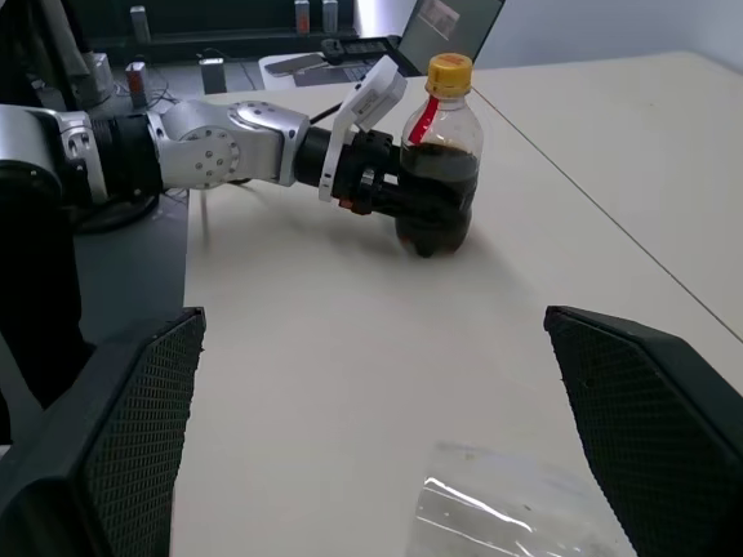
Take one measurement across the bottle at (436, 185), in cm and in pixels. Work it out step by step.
True span ≈ 15.8 cm
Edge pixels: (427, 257), (453, 54)
Apparent span = √((453 − 427)² + (257 − 54)²) = 205 px
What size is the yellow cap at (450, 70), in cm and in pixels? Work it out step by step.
True span ≈ 3.0 cm
Edge pixels: (447, 95), (453, 53)
Apparent span = √((453 − 447)² + (95 − 53)²) = 42 px
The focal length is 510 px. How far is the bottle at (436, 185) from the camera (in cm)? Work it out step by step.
Distance = focal length × true span / apparent span = 510 × 15.8 / 205 = 39.3 cm
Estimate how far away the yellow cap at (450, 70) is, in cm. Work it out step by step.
Distance = focal length × true span / apparent span = 510 × 3.0 / 42 = 36.4 cm
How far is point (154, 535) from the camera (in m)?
0.073
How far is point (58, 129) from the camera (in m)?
0.365
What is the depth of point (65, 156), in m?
0.361
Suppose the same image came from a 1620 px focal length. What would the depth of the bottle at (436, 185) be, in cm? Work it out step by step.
Distance = focal length × true span / apparent span = 1620 × 15.8 / 205 = 124.9 cm
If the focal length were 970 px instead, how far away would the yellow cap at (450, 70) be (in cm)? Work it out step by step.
Distance = focal length × true span / apparent span = 970 × 3.0 / 42 = 69.3 cm
